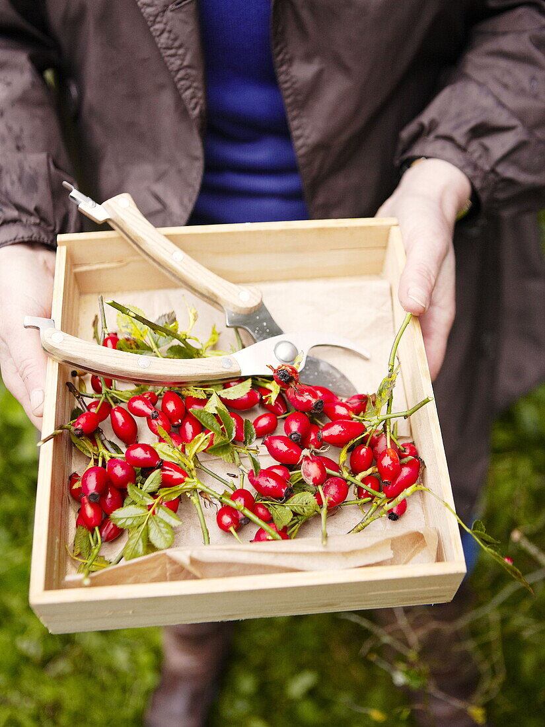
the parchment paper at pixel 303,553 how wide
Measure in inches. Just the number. 9.7
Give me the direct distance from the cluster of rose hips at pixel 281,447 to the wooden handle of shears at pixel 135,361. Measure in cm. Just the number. 11.0
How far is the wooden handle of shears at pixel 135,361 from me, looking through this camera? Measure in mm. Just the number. 643
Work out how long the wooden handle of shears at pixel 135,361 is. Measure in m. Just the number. 0.128
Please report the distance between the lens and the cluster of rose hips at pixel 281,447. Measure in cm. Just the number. 65.2
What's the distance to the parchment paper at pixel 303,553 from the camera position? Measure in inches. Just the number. 23.8
